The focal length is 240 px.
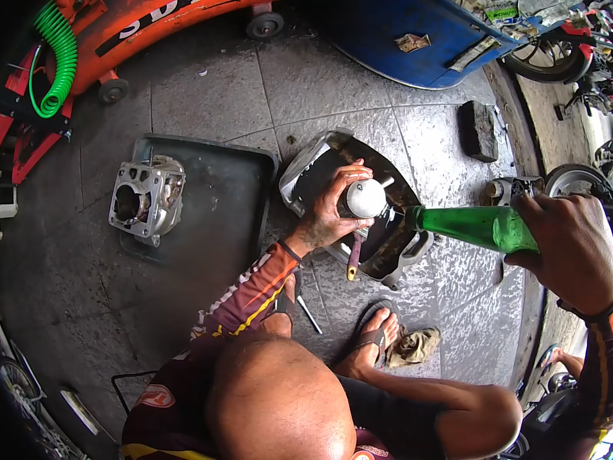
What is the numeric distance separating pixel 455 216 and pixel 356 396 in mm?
335

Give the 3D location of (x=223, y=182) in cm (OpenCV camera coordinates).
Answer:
(-18.0, -10.0, 47.9)

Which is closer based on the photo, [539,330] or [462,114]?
[462,114]

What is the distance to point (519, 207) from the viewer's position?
14.7 centimetres

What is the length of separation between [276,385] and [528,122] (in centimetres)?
124.6

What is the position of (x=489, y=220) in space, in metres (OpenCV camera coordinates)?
(0.172, -0.009, 0.174)

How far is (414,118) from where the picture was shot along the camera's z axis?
516 mm

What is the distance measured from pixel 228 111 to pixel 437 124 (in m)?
0.533

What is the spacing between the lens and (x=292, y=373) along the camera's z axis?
4.80 inches

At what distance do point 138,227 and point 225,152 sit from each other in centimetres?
24.1

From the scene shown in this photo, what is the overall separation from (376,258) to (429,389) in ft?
1.011

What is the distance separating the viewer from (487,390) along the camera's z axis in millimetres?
197

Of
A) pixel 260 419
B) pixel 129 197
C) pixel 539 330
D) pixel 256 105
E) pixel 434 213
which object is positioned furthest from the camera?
pixel 539 330

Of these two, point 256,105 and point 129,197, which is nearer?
point 129,197

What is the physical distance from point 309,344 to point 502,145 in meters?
0.865

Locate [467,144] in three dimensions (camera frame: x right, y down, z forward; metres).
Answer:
(0.442, -0.241, 0.515)

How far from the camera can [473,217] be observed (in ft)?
0.635

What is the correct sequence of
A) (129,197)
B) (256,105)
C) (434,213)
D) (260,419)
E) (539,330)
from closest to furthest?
(260,419) → (434,213) → (129,197) → (256,105) → (539,330)

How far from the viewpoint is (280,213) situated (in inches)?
19.95

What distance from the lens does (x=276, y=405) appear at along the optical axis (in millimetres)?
100

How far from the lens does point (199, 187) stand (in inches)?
18.65

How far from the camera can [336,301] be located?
20.89 inches
